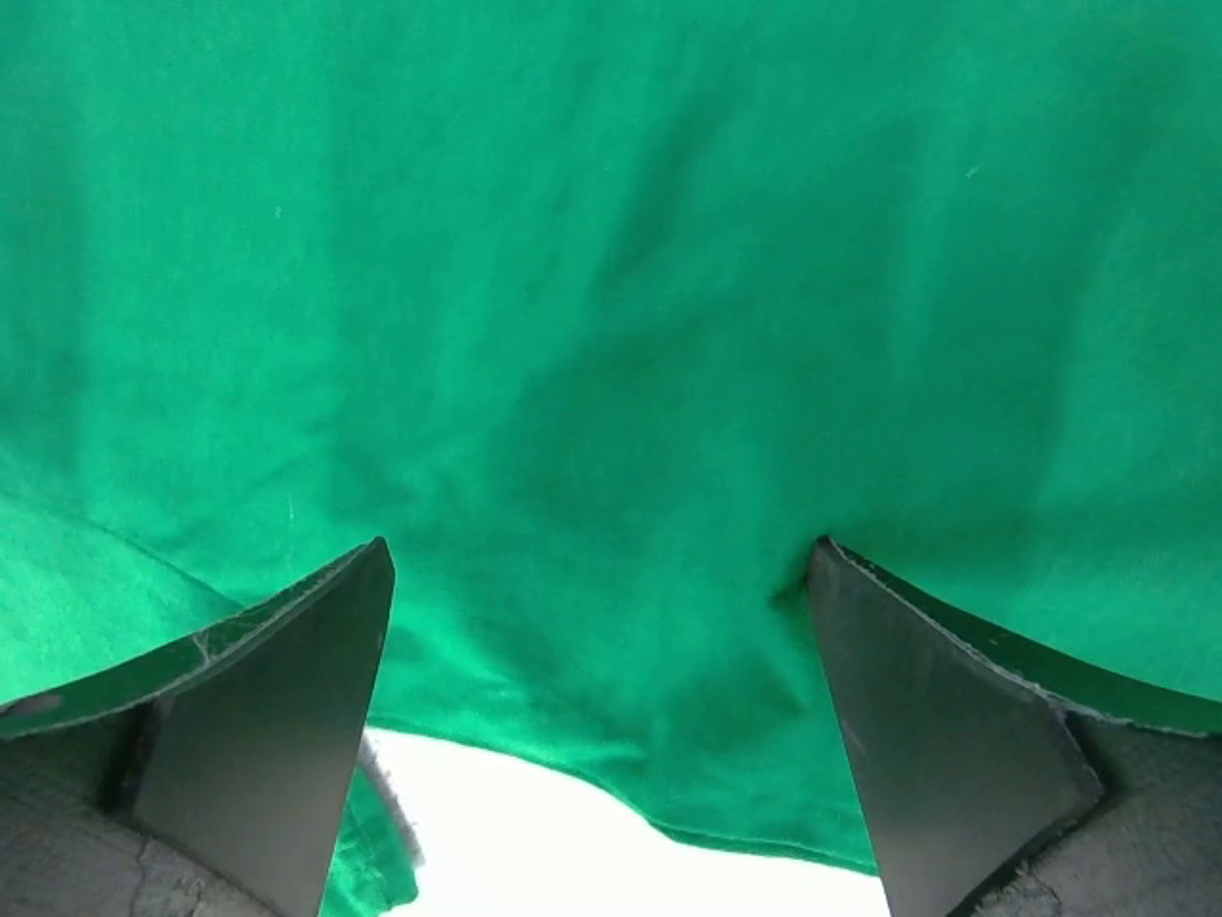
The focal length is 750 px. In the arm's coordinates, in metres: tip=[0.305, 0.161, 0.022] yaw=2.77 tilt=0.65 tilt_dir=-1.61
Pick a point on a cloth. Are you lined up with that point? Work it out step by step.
Cloth: at (592, 300)
Going straight down, the gripper lands at: (603, 555)
Offset right in the image ≈ -0.002 m
Offset up in the image ≈ 0.052 m
Image right, in the arm's axes = (cos(yaw), sin(yaw)) = (cos(2.77), sin(2.77)) = (-0.932, 0.363)
Image up, in the arm's axes = (-sin(yaw), cos(yaw)) = (-0.363, -0.932)
Move = offset right * image right + offset up * image up = -0.002 * (-0.932, 0.363) + 0.052 * (-0.363, -0.932) = (-0.017, -0.049) m
Target = tip + move = (0.305, 0.161) + (-0.017, -0.049) = (0.288, 0.112) m
Length of the move = sqrt((-0.017)^2 + (-0.049)^2) = 0.052 m
Lined up (within 0.02 m)? 0.052 >= 0.02, so no
